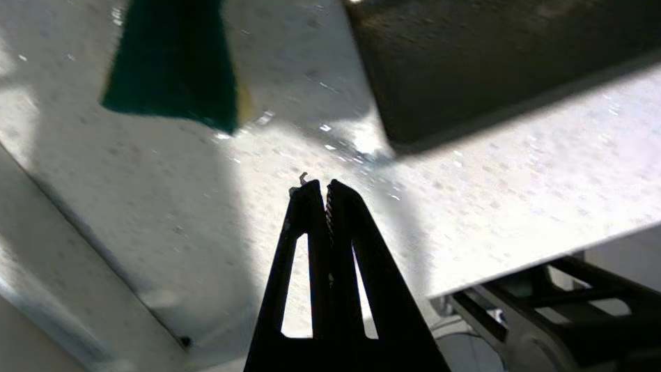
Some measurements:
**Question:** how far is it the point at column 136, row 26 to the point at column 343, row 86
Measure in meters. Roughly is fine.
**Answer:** approximately 0.09 m

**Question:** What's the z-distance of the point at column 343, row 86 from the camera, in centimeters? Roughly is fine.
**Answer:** approximately 21 cm

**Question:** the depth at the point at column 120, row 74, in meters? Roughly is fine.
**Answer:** approximately 0.17 m

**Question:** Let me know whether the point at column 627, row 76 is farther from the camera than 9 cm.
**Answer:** yes

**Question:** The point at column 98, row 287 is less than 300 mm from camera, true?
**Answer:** yes

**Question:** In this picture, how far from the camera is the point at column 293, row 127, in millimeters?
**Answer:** approximately 222 mm

